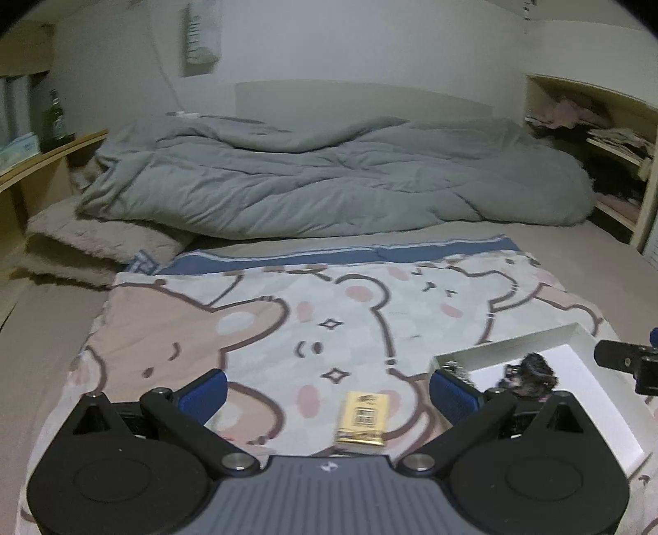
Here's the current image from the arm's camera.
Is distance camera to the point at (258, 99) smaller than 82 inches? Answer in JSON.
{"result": true}

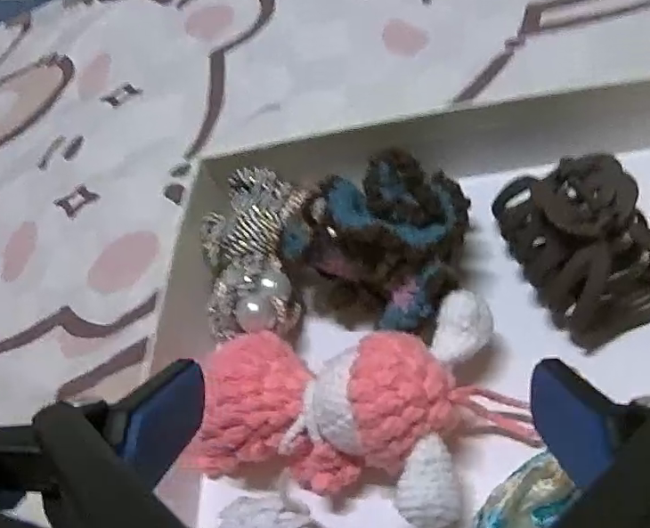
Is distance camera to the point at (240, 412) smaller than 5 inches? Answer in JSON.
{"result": false}

